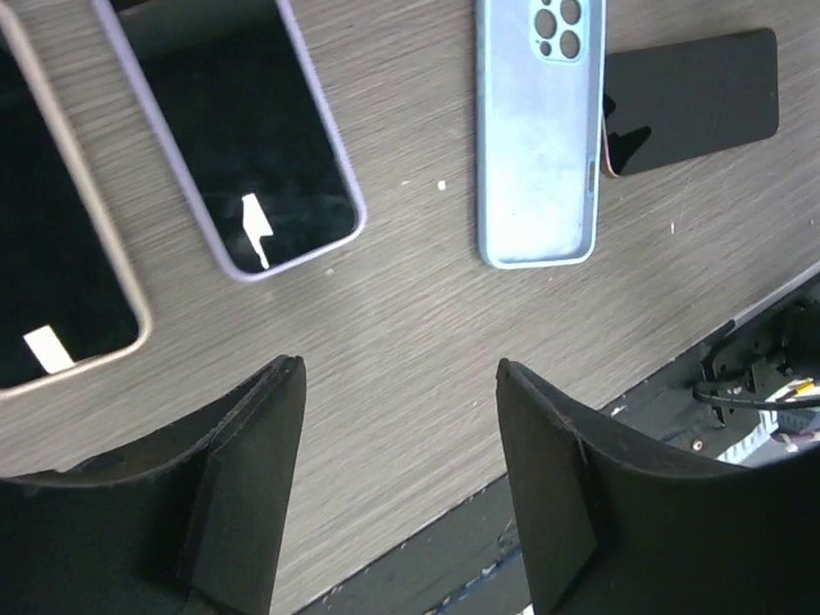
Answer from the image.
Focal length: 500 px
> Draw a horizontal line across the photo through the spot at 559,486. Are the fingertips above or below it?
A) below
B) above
B
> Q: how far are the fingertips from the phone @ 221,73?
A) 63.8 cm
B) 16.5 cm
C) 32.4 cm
B
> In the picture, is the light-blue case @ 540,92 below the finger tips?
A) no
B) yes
A
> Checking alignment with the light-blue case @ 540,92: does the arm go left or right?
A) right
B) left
A
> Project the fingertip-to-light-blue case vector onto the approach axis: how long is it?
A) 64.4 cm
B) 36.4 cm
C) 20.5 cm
C
